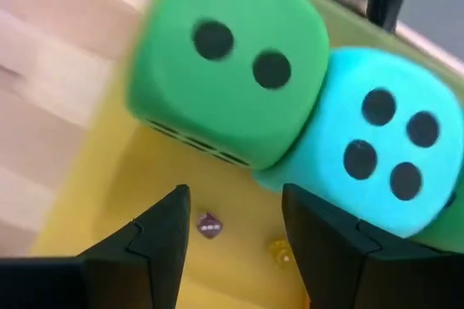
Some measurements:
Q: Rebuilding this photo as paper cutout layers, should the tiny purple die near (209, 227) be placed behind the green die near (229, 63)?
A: yes
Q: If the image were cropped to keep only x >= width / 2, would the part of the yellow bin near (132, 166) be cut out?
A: yes
